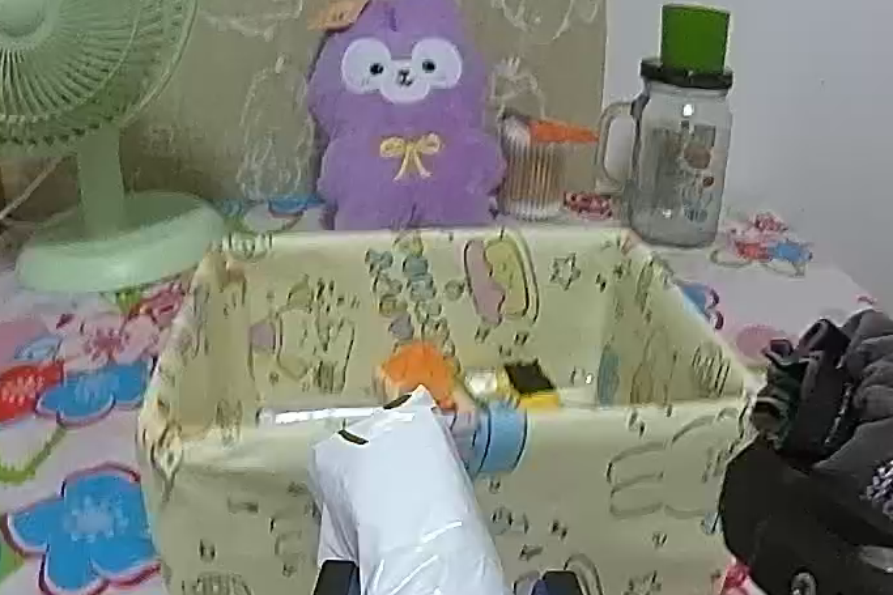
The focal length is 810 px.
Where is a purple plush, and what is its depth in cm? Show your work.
Pixel: (404, 109)
Opposite edges: (312, 116), (488, 101)
Apparent size = sqrt((488 - 312)**2 + (116 - 101)**2) = 177 px
Actual size ~ 13.5 cm
Distance from the camera = focal length * actual size / apparent size = 810 * 13.5 / 177 = 61.8 cm
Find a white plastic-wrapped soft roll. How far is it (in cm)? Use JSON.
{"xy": [421, 579], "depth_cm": 11.2}
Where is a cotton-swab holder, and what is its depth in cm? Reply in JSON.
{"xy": [539, 168], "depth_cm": 62.9}
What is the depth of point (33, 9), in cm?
39.0
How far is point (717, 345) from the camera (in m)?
0.272
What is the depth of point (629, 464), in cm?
23.9
